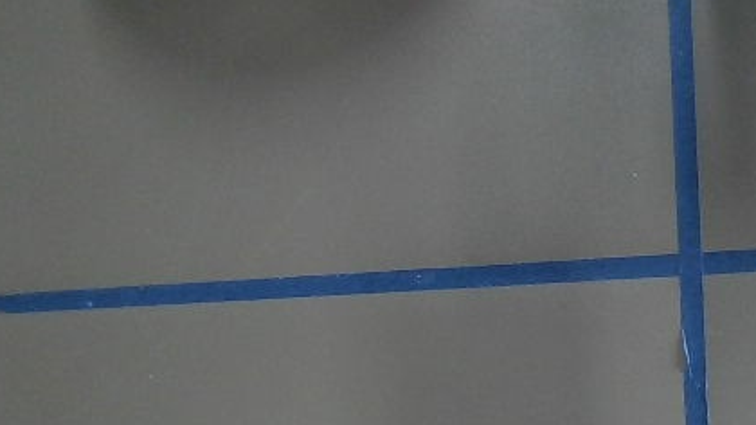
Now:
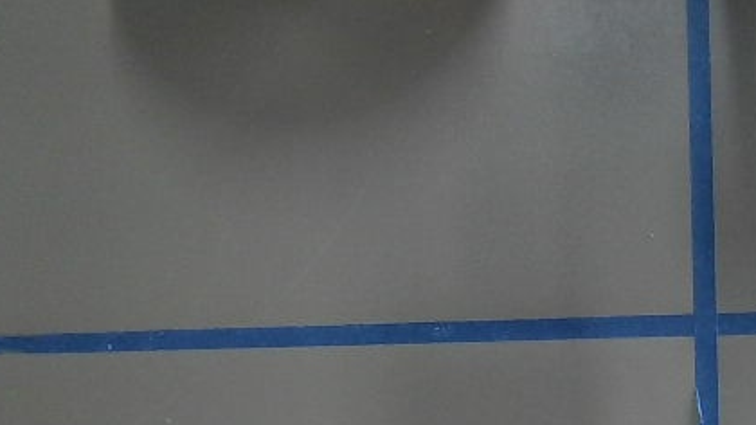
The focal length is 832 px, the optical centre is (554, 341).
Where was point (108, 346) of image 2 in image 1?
[88, 304]
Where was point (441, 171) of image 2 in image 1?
[420, 116]
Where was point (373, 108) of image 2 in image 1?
[349, 54]
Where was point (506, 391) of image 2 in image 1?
[490, 338]
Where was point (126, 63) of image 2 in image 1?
[99, 17]
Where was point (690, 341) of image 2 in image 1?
[675, 281]
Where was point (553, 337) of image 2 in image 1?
[536, 282]
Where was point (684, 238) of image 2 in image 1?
[668, 177]
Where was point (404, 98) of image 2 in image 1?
[379, 42]
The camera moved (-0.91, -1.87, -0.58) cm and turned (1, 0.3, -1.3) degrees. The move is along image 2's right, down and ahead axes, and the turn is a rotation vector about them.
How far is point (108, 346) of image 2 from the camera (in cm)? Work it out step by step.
Same point in image 1: (88, 304)
Lens distortion: small
Corrected for the turn = (88, 304) rotated by (-1, -0.3, 1.3) degrees = (83, 308)
Shift in y = 308 - 346 = -38 px
Pixels from centre = 308 - 341 = -33 px
Depth = (focal length * move down - pixels from centre * move ahead) / shift = (832 * (-1.87) - (-33) * (-0.58)) / (-38) = (-1555.84 - 19.14) / (-38) = -1574.98 / (-38) = 41.4 cm
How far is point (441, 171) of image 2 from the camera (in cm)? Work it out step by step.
Same point in image 1: (420, 116)
Lens distortion: small
Corrected for the turn = (420, 116) rotated by (-1, -0.3, 1.3) degrees = (421, 128)
Shift in y = 128 - 171 = -43 px
Pixels from centre = 128 - 341 = -213 px
Depth = (focal length * move down - pixels from centre * move ahead) / shift = (832 * (-1.87) - (-213) * (-0.58)) / (-43) = (-1555.84 - 123.54) / (-43) = -1679.38 / (-43) = 39.1 cm
